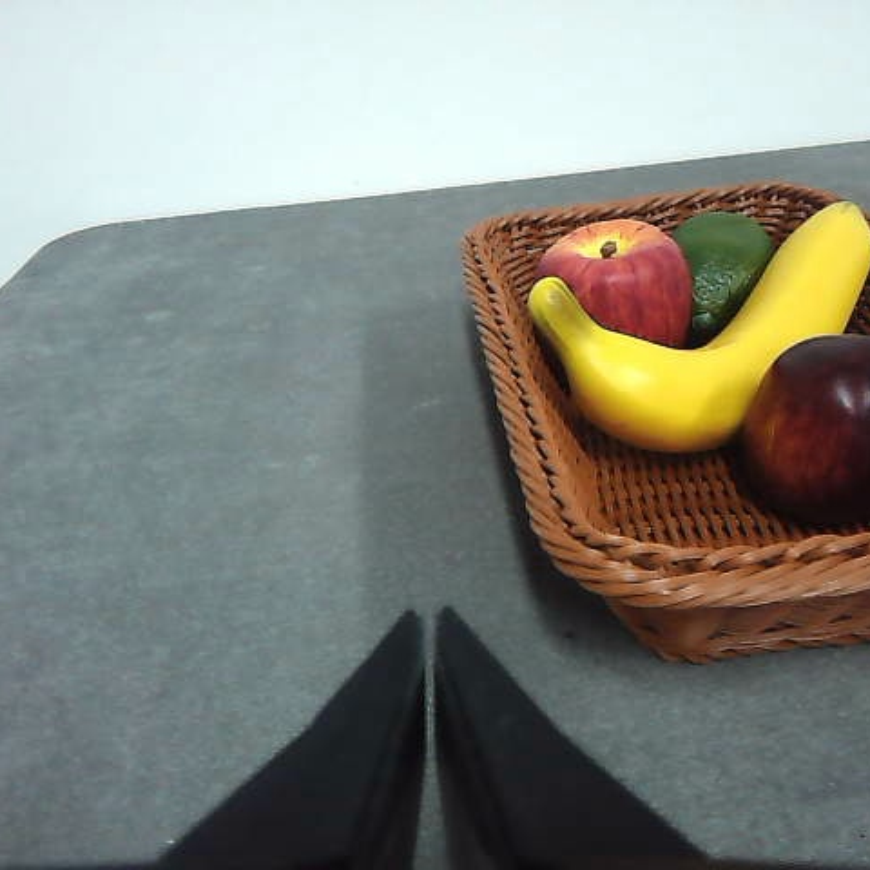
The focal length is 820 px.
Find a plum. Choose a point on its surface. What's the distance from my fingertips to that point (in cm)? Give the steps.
Where the fingertips would meet: at (437, 633), depth ≈ 12.3 cm
Plum: at (845, 425), depth ≈ 26.0 cm
Ahead = object depth - fingertip depth = 26.0 - 12.3 = 13.7 cm
Right of the fingertips ≈ 13.0 cm
Down from the fingertips ≈ -3.3 cm
Straight-line distance = √(ahead² + right² + down²) = √(13.7² + 13.0² + (-3.3)²) = 19.2 cm
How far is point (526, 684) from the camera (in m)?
0.257
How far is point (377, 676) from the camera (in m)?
0.099
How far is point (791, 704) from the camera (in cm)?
24.3
